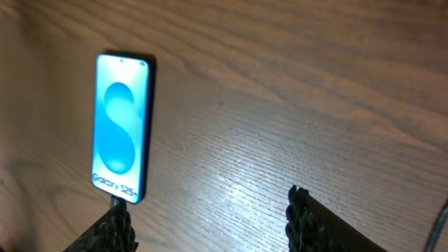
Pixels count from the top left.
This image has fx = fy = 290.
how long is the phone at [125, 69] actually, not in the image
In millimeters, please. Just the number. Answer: 157
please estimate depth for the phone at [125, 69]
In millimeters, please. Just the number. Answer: 301
